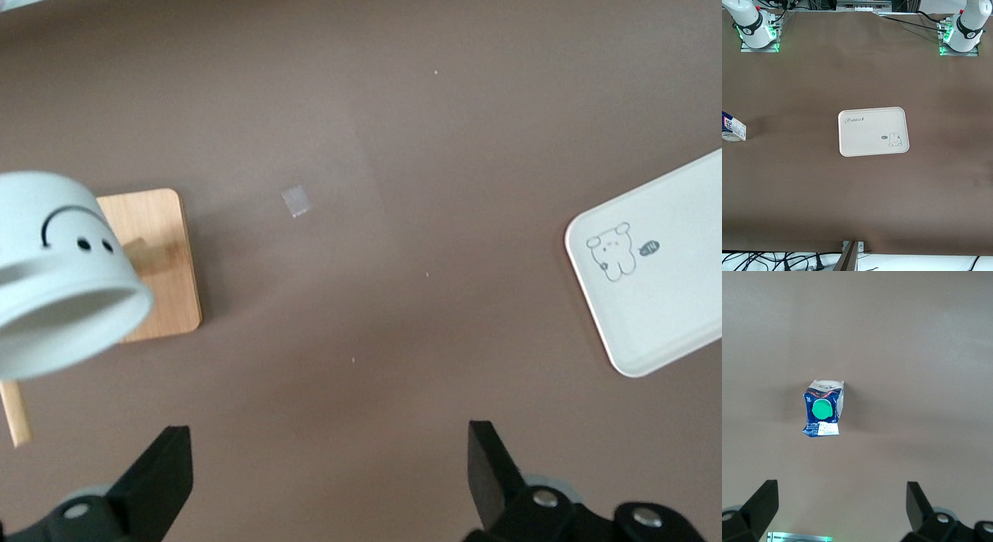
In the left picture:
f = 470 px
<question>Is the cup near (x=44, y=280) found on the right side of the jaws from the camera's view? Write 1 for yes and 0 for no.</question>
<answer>0</answer>
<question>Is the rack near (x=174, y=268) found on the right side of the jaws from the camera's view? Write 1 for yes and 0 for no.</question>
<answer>0</answer>
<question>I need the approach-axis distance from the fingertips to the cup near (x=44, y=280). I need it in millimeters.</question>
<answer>121 millimeters.</answer>
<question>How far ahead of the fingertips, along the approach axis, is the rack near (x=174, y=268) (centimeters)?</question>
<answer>35.2 centimeters.</answer>
